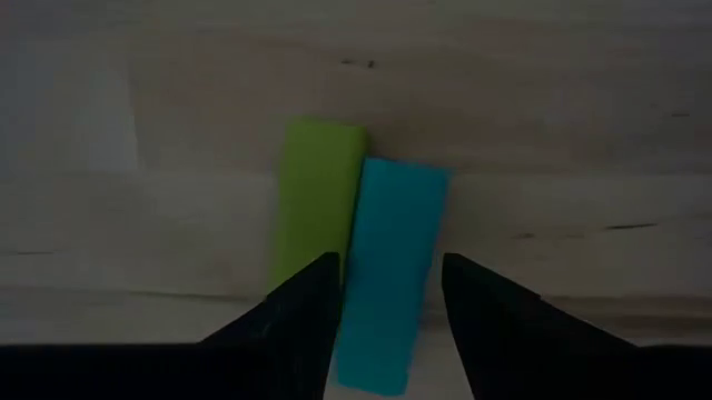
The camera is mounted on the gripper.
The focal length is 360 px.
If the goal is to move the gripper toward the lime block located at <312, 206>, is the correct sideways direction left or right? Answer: Left.
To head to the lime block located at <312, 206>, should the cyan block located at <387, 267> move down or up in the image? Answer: Up.
